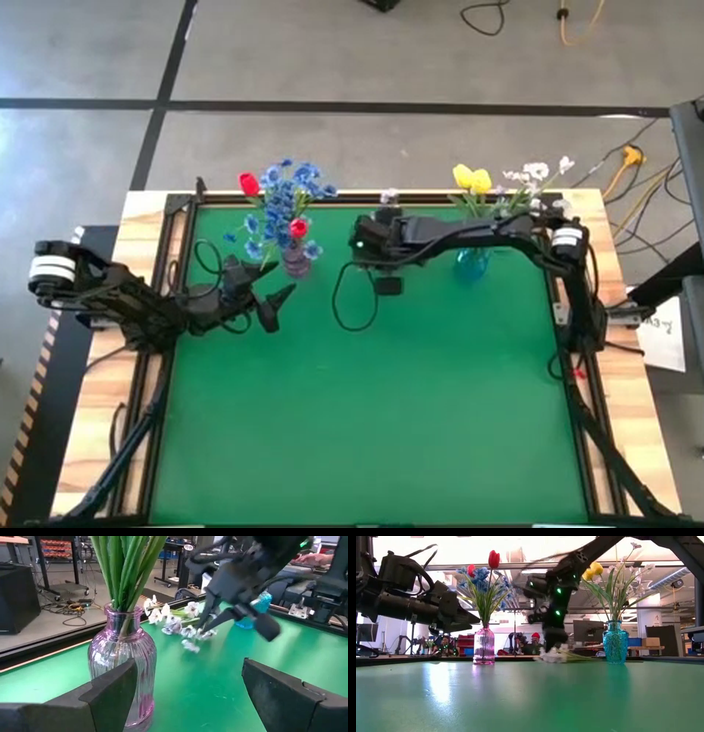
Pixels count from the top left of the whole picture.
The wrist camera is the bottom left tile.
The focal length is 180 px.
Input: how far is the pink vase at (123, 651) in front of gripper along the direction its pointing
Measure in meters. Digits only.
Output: 0.027
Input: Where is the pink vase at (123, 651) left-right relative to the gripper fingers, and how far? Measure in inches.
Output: left: 2.0
